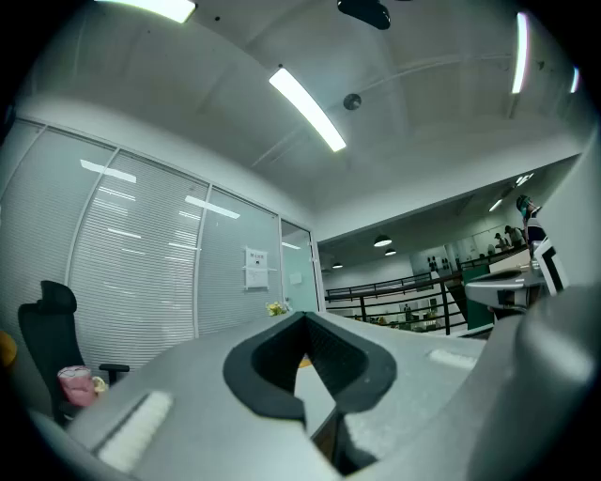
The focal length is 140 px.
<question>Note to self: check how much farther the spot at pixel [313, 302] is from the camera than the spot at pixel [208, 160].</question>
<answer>3.7 ft</answer>
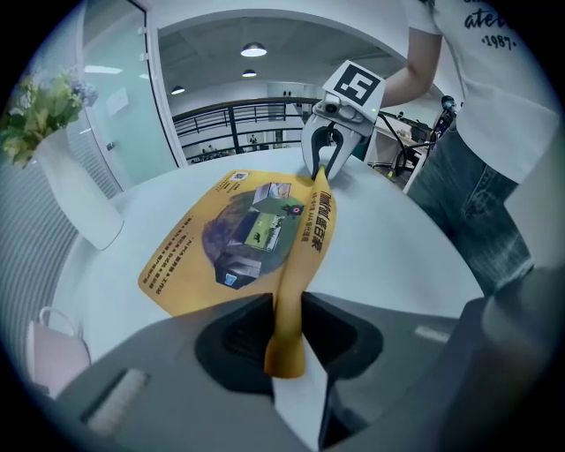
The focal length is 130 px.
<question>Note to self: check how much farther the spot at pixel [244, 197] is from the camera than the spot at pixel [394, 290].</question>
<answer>0.3 ft</answer>
